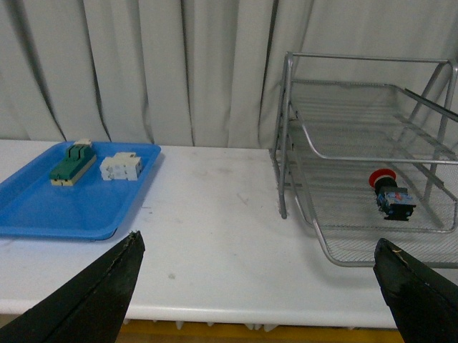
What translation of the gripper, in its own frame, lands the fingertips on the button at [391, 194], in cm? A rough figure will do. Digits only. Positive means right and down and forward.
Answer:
(21, 14, 24)
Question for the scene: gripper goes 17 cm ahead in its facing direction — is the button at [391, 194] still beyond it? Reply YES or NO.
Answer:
YES
